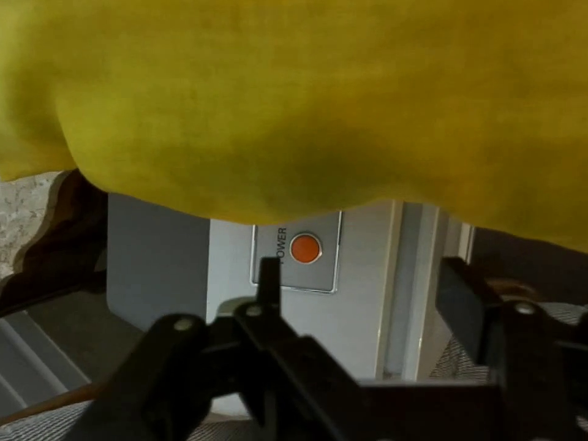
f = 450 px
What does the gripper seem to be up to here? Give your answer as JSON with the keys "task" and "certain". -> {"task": "reaching toward the control on a grey panel, perhaps to press it", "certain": false}
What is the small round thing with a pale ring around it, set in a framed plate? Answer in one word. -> Button
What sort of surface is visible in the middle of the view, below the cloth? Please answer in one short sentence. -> It is a smooth, light grey panel that looks like part of a machine or appliance.
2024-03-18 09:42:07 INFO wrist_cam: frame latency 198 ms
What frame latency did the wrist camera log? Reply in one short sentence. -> The logged frame latency was 198 ms.
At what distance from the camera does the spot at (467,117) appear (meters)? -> 0.127
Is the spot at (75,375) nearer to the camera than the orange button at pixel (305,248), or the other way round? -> orange button at pixel (305,248)
